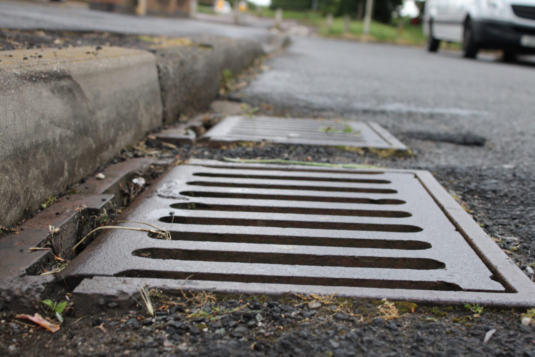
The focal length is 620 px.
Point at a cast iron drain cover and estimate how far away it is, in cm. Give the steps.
Location: (301, 132)
Edge pixels: (203, 135), (405, 146)
Size in the image = sqrt((405 - 203)**2 + (146 - 135)**2) = 202 px
True size ~ 42.8 cm
Depth = focal length * true size / size in the image = 620 * 42.8 / 202 = 131.4 cm
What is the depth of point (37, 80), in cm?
84.3
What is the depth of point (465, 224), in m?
0.894
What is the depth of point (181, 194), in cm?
96.1
